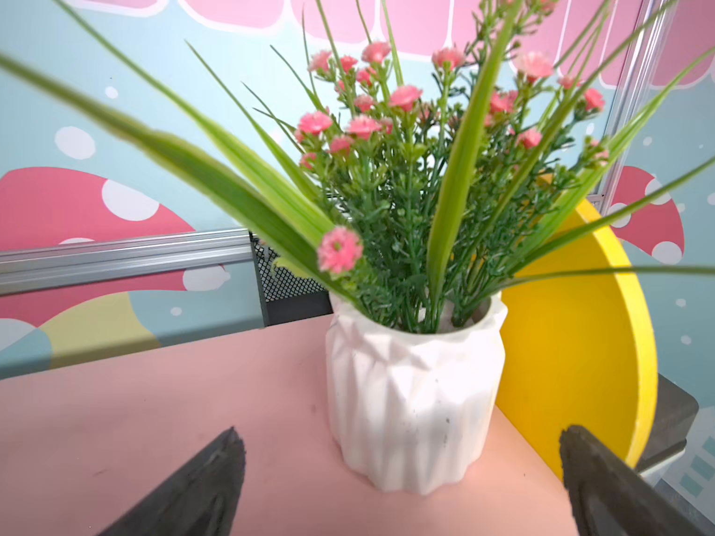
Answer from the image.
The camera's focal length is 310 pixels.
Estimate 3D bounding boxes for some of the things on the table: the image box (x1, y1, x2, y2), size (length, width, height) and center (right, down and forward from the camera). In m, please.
white ceramic vase: [326, 295, 508, 495]; [0.079, 0.030, 0.081]; [0.025, 0.060, 0.141] m

